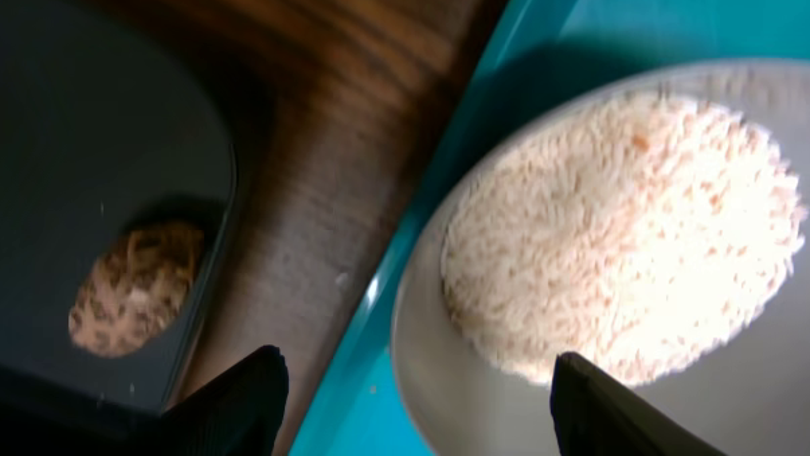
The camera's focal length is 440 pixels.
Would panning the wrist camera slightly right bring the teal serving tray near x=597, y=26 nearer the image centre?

yes

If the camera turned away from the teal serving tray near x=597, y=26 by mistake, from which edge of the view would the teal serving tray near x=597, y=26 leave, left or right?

right

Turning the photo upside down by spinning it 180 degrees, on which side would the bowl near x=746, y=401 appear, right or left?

left

